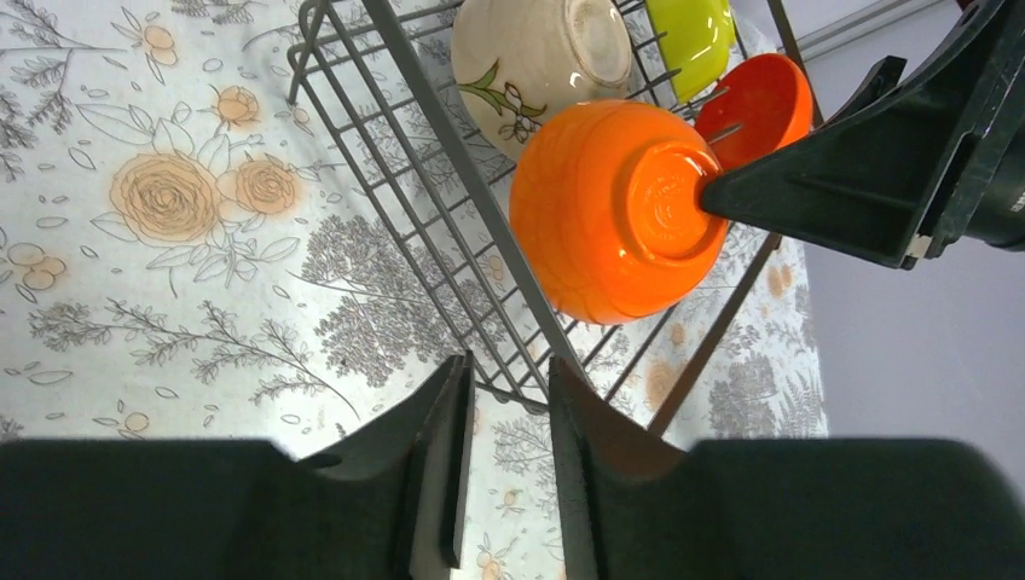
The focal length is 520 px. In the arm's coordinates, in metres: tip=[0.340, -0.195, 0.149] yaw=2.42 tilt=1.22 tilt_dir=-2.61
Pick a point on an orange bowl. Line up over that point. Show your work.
Orange bowl: pixel (620, 242)
Spot straight below the gripper: (322, 382)
Error right in the picture ≈ 0.077 m
Error up in the picture ≈ 0.058 m
Picture right, in the arm's axes = (cos(yaw), sin(yaw)) = (cos(2.42), sin(2.42)) = (-0.751, 0.661)
Picture up, in the arm's axes = (-sin(yaw), cos(yaw)) = (-0.661, -0.751)
Move = error right · picture right + error up · picture up = 0.077 · (-0.751, 0.661) + 0.058 · (-0.661, -0.751) = (-0.096, 0.007) m
Goal = tip + move = (0.340, -0.195) + (-0.096, 0.007) = (0.244, -0.188) m
Distance to move = √((-0.096)² + 0.007²) = 0.096 m
Lined up already (within 0.02 m)? 0.096 ≥ 0.02, so no
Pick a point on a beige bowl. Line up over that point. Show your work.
Beige bowl: pixel (543, 57)
Spot straight below the gripper: (322, 382)
Error right in the picture ≈ 0.071 m
Error up in the picture ≈ 0.170 m
Picture right, in the arm's axes = (cos(yaw), sin(yaw)) = (cos(2.42), sin(2.42)) = (-0.751, 0.661)
Picture up, in the arm's axes = (-sin(yaw), cos(yaw)) = (-0.661, -0.751)
Move = error right · picture right + error up · picture up = 0.071 · (-0.751, 0.661) + 0.170 · (-0.661, -0.751) = (-0.166, -0.081) m
Goal = tip + move = (0.340, -0.195) + (-0.166, -0.081) = (0.174, -0.276) m
Distance to move = √((-0.166)² + (-0.081)²) = 0.185 m
Lined up already (within 0.02 m)? 0.185 ≥ 0.02, so no
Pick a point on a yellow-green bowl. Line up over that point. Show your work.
Yellow-green bowl: pixel (691, 53)
Spot straight below the gripper: (322, 382)
Error right in the picture ≈ 0.211 m
Error up in the picture ≈ 0.240 m
Picture right, in the arm's axes = (cos(yaw), sin(yaw)) = (cos(2.42), sin(2.42)) = (-0.751, 0.661)
Picture up, in the arm's axes = (-sin(yaw), cos(yaw)) = (-0.661, -0.751)
Move = error right · picture right + error up · picture up = 0.211 · (-0.751, 0.661) + 0.240 · (-0.661, -0.751) = (-0.317, -0.041) m
Goal = tip + move = (0.340, -0.195) + (-0.317, -0.041) = (0.023, -0.236) m
Distance to move = √((-0.317)² + (-0.041)²) = 0.320 m
Lined up already (within 0.02 m)? 0.320 ≥ 0.02, so no
